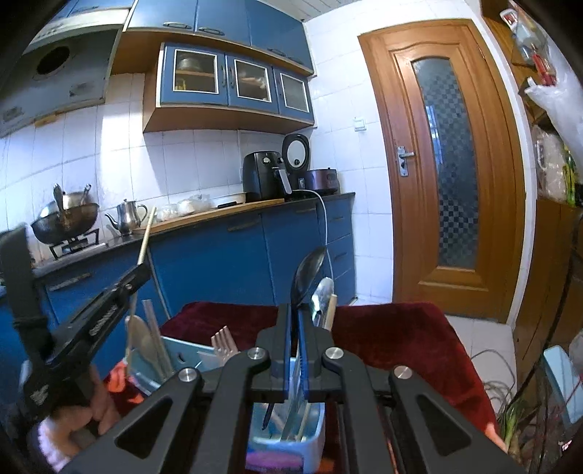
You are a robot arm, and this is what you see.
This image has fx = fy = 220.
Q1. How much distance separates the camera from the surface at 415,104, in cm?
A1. around 92.5 centimeters

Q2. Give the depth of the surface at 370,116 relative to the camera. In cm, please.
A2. around 115.6 centimeters

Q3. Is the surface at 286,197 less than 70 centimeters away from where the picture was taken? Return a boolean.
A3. false

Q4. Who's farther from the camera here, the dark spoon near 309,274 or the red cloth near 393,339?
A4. the red cloth

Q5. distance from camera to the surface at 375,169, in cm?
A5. around 126.2 centimeters

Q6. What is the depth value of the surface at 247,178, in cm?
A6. around 118.0 centimeters

